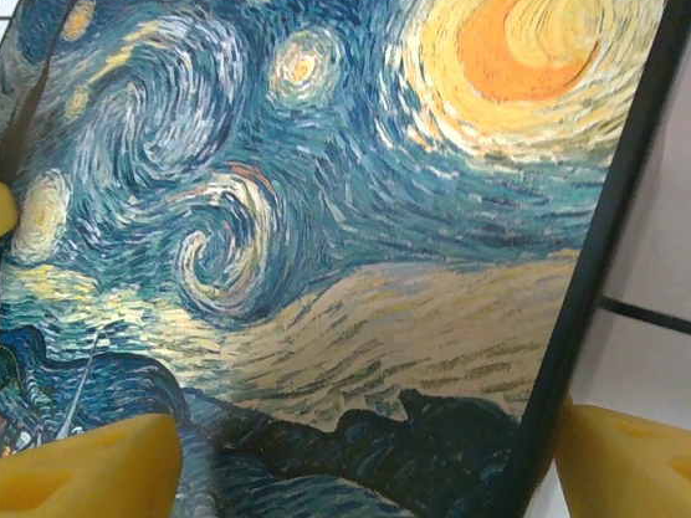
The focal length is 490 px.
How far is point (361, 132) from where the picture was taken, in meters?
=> 0.099m.
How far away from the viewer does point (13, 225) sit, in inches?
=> 6.3in.
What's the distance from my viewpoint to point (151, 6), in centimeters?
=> 15.0cm.
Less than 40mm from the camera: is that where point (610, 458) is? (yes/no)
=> No.
